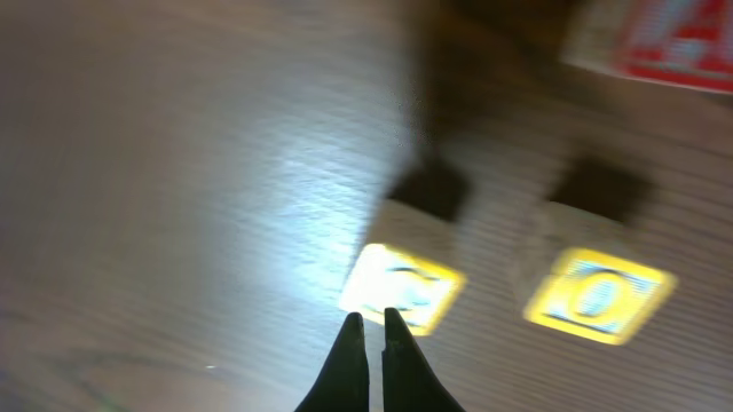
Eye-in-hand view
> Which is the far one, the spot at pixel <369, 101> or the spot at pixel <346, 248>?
The spot at pixel <346, 248>.
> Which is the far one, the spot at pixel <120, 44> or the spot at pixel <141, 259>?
The spot at pixel <141, 259>.
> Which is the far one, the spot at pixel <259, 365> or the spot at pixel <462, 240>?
The spot at pixel <259, 365>.
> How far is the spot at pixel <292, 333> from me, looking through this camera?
17.5 cm.
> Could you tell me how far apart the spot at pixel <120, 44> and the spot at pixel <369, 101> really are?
8.7 cm.
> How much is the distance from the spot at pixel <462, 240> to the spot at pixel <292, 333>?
9.2 cm.
